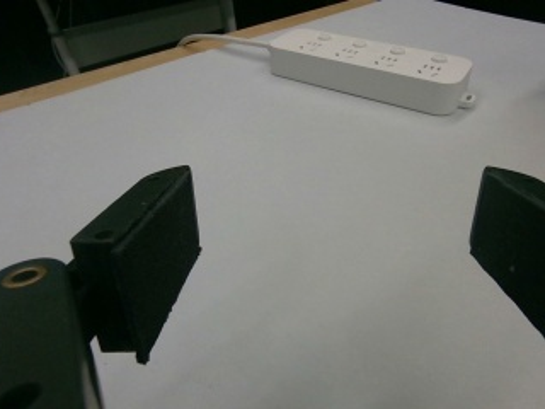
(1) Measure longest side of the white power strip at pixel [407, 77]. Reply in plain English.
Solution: That's around 19.8 cm.
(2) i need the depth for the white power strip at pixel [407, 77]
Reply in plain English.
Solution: The depth is 32.9 cm.
